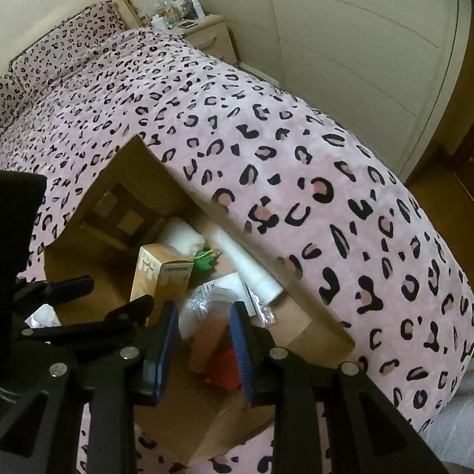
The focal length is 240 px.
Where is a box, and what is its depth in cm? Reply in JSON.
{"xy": [162, 272], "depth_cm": 23.6}
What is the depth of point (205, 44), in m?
1.062
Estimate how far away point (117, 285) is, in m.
0.279
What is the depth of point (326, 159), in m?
0.300
